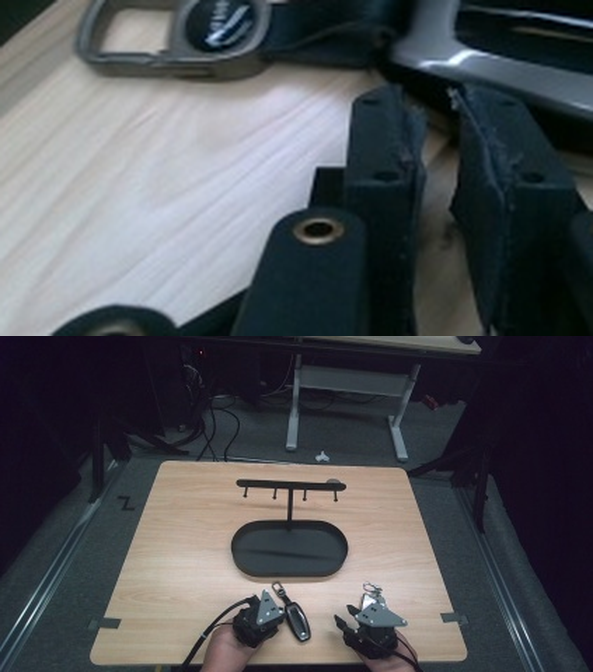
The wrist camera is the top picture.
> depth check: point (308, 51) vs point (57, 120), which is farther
point (57, 120)
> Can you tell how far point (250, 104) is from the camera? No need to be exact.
roughly 13cm
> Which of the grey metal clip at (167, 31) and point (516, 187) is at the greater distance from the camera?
the grey metal clip at (167, 31)
